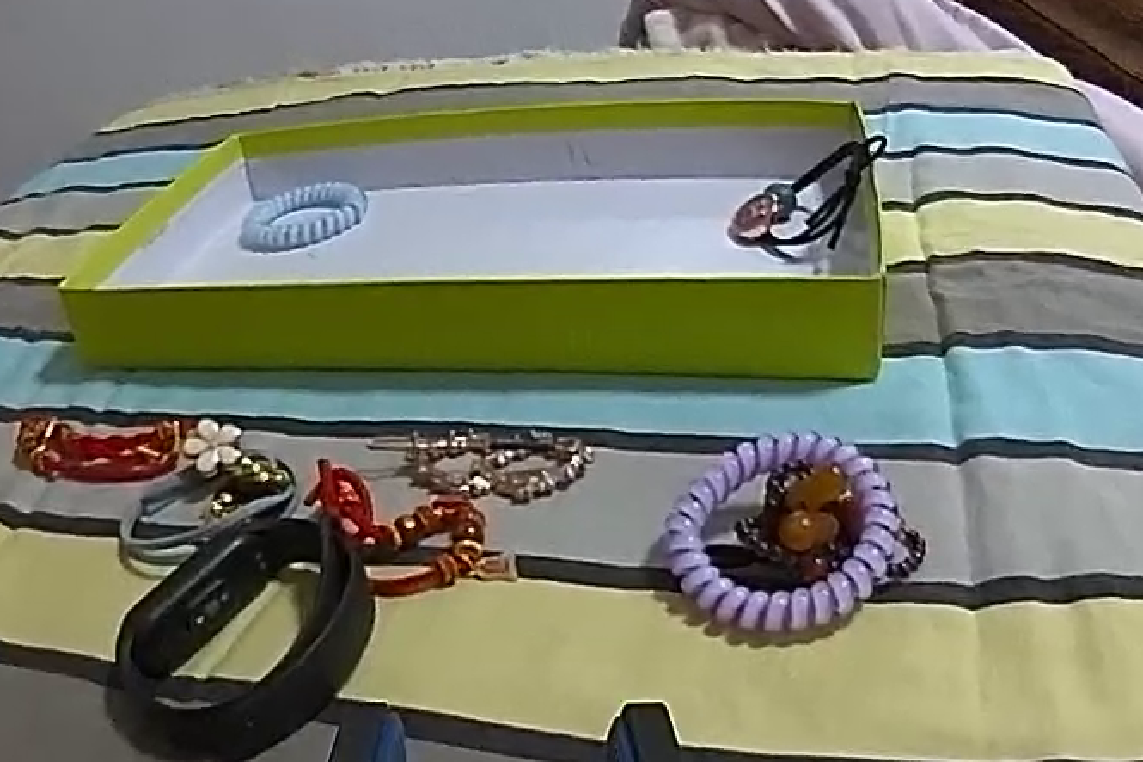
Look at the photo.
Determine the physical width of the black wristband at [222, 726]. Give it in millimetres.

68

The green box at [518, 183] and the black wristband at [222, 726]: distance (millimetres)?

293

Please report the distance between the lens and the black wristband at [222, 726]. Give it in millimetres.

221

The green box at [518, 183] — depth (millimetres)?

442

